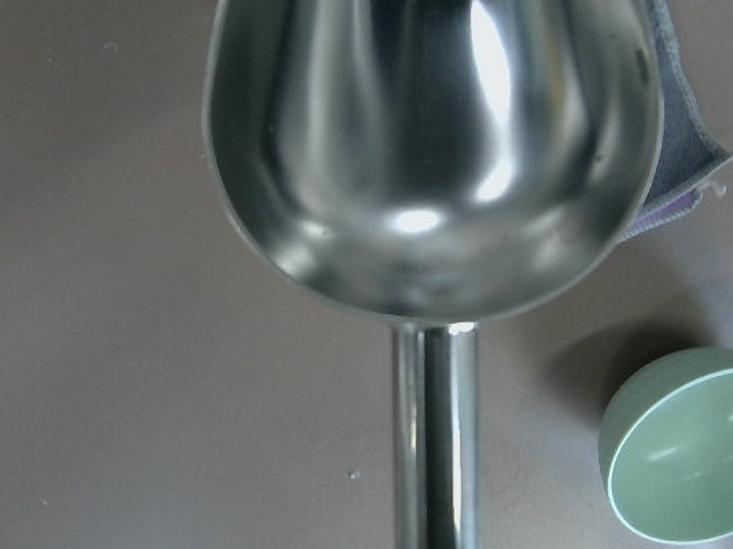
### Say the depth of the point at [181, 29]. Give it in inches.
Maybe 11.5 in.

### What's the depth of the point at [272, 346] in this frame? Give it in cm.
I'd estimate 37.2 cm.

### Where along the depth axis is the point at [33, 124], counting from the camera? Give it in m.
The point at [33, 124] sits about 0.306 m away.

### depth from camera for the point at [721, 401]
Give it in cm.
Estimated at 39.6 cm.

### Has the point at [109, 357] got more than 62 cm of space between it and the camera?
Nope.

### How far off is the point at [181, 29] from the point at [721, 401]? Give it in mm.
About 378 mm, straight-line.

